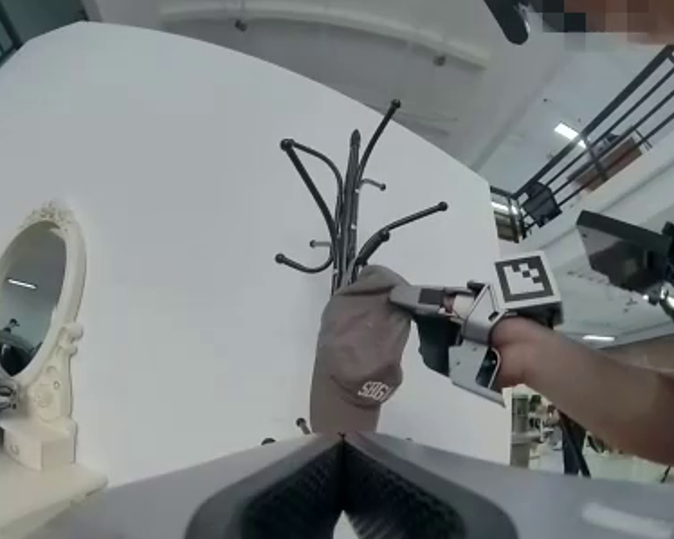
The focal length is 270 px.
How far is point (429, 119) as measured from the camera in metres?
4.868

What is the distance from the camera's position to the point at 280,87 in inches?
47.19

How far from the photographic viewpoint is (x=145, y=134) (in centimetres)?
98.3

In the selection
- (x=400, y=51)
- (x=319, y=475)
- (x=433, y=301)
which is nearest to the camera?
(x=319, y=475)

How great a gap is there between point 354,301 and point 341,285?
0.113 m

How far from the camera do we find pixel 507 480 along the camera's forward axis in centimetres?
5.5

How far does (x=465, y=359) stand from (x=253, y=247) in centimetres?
71.9

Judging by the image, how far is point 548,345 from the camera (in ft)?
0.741

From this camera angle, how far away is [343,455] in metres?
0.096

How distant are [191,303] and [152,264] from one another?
205 mm

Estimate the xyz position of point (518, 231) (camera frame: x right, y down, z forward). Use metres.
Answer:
(2.376, -0.529, 3.210)

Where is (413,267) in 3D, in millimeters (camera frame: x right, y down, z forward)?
(255, -7, 887)

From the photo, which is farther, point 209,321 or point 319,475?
point 209,321

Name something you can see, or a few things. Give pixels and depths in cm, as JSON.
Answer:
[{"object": "cap", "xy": [361, 357], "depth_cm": 34.5}, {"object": "stand", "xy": [343, 213], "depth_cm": 56.8}]

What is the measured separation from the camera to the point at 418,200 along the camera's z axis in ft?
3.338

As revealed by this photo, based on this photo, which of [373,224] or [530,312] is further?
[373,224]

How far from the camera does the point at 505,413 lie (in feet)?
2.483

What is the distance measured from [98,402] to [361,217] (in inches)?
40.43
